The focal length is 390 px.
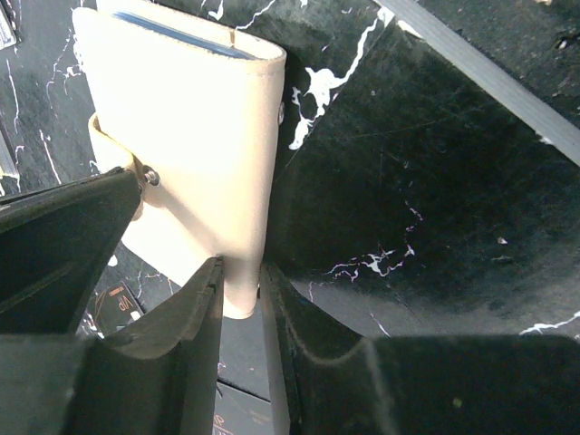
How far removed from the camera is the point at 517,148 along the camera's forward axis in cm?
8.5

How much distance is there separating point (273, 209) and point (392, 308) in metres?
0.049

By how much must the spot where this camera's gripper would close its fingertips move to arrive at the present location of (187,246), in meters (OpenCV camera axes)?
(-0.022, -0.008, 0.003)

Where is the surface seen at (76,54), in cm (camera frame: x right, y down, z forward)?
(-9.0, -6.9, 15.6)

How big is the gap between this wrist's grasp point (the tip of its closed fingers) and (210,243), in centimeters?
1.6

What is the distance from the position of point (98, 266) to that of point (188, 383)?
0.078 metres

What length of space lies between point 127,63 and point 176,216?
5.6 cm

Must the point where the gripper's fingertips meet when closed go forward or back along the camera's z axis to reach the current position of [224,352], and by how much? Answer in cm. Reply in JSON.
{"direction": "forward", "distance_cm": 5.9}

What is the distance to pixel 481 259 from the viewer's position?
0.102m

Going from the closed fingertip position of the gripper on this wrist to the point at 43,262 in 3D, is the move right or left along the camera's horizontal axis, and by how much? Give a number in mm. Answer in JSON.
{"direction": "left", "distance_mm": 54}

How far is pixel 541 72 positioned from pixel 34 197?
5.36 inches

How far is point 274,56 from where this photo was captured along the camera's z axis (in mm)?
99

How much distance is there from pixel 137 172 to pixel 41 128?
11.1 centimetres

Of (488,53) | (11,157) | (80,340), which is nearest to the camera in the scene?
(80,340)

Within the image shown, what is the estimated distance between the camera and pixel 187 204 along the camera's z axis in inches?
5.35

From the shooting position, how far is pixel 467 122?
88 mm

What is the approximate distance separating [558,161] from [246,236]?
0.278 ft

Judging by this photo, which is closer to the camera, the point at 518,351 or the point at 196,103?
the point at 518,351

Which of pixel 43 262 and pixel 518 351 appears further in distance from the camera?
pixel 43 262

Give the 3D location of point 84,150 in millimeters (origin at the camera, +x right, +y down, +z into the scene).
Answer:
(-106, -34, 191)

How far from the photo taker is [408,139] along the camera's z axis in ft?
0.318

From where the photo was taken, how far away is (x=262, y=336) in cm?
17.8

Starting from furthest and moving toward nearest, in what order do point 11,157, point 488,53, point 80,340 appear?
point 11,157
point 488,53
point 80,340

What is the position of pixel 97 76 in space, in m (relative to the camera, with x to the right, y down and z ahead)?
(-0.063, -0.047, 0.123)

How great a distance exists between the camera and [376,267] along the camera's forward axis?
12.1cm

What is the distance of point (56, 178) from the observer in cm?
22.7

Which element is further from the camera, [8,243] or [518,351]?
[8,243]
